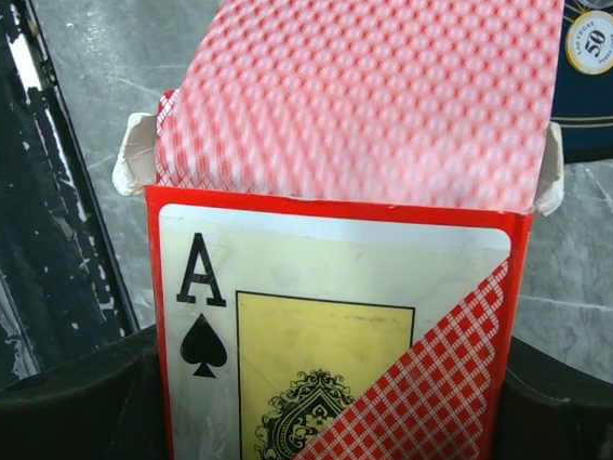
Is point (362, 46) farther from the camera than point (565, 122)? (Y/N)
N
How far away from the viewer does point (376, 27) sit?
8.2 cm
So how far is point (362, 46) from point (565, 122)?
28.1 cm
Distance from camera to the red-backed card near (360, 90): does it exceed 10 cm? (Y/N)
N
